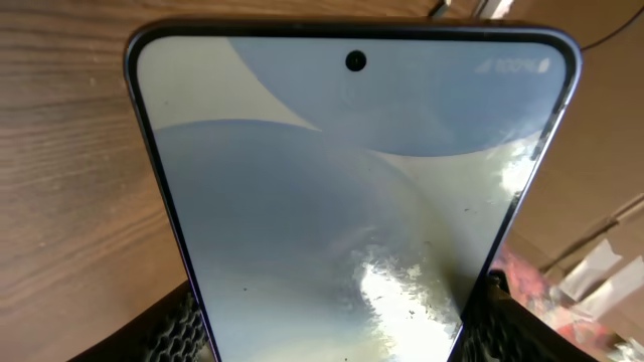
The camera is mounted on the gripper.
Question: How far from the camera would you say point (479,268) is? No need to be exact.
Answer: 8 centimeters.

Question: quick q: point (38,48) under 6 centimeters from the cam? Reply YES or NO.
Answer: NO.

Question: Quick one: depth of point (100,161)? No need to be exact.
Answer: 17 centimeters.

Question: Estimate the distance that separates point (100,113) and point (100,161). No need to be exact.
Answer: 3 centimeters.

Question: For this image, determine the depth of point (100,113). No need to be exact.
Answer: 15 centimeters.

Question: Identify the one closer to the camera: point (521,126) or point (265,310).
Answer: Point (521,126).

